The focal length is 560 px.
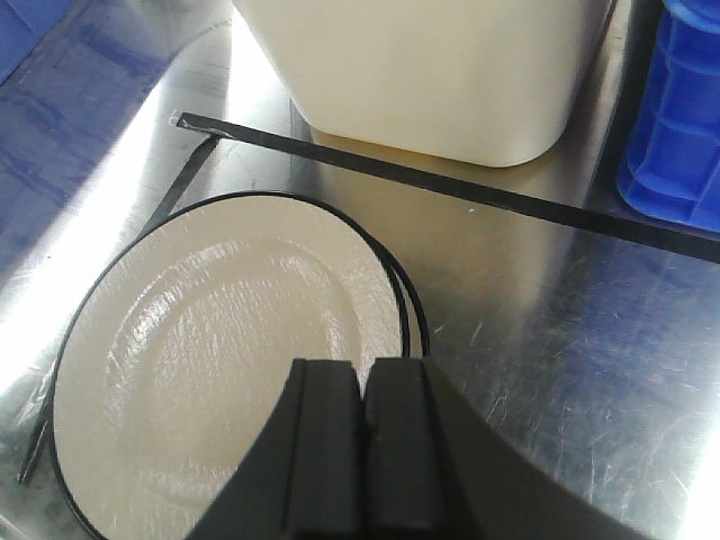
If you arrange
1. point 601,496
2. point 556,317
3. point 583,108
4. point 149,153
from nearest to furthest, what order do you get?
point 601,496 → point 556,317 → point 583,108 → point 149,153

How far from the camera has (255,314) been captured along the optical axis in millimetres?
374

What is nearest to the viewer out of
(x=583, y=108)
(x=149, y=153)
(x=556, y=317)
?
(x=556, y=317)

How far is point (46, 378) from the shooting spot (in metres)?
0.447

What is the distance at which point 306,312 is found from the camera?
362 mm

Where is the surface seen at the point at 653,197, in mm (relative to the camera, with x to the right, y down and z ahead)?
(197, -37, 380)

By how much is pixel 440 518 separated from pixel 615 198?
1.251 feet

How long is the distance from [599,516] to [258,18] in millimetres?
370

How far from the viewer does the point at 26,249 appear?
51.8 cm

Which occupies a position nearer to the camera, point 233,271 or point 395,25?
point 395,25

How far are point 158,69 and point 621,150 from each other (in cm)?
47.2

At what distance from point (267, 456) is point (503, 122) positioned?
336 mm

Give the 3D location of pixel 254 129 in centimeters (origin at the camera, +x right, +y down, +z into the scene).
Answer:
(-10.2, -11.8, 53.4)

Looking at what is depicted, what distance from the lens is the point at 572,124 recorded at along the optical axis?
0.445 metres

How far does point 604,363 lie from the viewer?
1.159ft

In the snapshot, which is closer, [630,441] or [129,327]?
[630,441]

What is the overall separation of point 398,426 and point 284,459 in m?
0.020

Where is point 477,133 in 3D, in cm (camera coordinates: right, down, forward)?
(8.2, -8.5, 39.5)

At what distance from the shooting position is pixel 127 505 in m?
0.305

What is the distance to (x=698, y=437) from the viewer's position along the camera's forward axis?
0.324 m

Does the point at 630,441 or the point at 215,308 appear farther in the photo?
the point at 215,308

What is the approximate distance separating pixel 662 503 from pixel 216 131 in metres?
0.465

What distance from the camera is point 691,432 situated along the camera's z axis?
326 millimetres
